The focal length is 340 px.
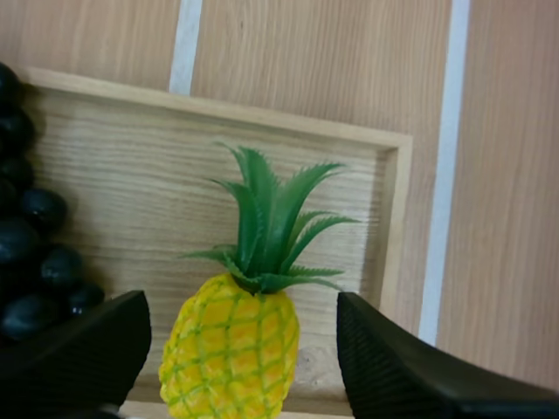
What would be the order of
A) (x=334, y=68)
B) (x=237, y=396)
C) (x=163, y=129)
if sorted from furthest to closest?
(x=334, y=68), (x=163, y=129), (x=237, y=396)

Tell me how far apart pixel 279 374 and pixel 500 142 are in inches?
7.63

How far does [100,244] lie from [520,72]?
27.3 centimetres

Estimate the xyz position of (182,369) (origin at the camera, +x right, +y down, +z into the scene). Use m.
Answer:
(-0.039, 0.061, 0.131)

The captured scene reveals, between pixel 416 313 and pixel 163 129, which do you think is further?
pixel 416 313

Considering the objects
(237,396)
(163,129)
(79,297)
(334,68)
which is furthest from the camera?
(334,68)

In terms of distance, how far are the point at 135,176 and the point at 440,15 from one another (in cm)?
20.7

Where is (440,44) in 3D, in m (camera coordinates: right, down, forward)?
(0.099, -0.105, 0.209)

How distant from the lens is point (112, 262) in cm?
17.8

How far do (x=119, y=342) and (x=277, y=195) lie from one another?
0.251 feet

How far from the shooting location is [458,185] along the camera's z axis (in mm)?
210

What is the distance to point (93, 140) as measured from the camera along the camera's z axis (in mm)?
177

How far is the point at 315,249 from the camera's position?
0.625 feet

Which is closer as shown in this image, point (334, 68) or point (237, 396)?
point (237, 396)

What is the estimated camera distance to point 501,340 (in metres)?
0.212

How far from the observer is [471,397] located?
2.05 inches

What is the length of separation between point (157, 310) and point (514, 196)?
22.6 cm

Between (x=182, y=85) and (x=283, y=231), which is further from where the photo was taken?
(x=182, y=85)

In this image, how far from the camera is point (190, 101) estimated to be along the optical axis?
0.551 ft

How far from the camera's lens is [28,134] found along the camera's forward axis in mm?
161

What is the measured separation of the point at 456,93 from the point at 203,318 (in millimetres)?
197

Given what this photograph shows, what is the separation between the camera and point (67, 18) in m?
0.184

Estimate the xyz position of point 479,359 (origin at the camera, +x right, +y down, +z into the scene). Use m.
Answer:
(0.124, 0.092, 0.210)
